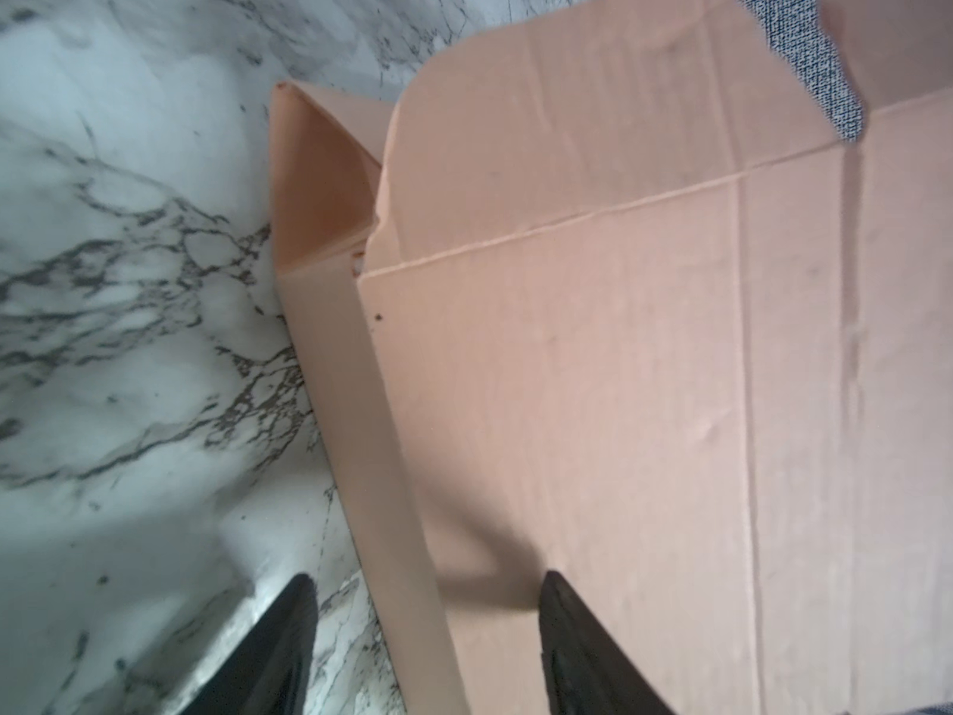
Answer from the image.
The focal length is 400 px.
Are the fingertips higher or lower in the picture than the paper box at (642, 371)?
Lower.
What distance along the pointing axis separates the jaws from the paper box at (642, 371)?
1.1 cm.
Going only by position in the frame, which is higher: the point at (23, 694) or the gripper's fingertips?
The gripper's fingertips.
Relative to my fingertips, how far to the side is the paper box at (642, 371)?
Right: 4.5 cm.
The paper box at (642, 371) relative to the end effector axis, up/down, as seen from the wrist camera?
Up: 5.0 cm.
